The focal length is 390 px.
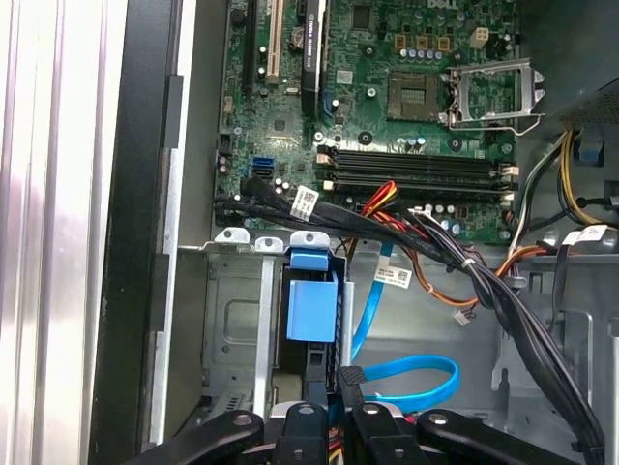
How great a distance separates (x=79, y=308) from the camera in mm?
325

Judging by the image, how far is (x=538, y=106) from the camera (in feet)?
0.975

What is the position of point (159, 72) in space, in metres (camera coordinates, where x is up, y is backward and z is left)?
(0.068, -0.157, 0.061)

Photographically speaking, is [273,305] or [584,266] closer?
[273,305]

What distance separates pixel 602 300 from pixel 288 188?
220mm

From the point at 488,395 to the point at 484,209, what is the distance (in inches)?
6.15

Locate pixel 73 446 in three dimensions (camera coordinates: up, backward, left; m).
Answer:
(-0.176, -0.319, 0.197)

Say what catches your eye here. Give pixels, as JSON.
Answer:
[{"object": "blue flat wire", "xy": [433, 395]}]

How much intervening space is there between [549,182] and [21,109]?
46.1 centimetres

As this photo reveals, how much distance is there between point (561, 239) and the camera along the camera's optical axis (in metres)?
0.320

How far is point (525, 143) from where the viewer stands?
0.328 m

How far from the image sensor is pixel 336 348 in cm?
17.5

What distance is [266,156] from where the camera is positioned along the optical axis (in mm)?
314

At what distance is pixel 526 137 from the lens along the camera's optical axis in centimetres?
32.6

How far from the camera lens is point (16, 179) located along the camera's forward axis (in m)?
0.330

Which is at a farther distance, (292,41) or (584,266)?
(292,41)

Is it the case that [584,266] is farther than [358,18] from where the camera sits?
No

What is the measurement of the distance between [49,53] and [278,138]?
0.220 m
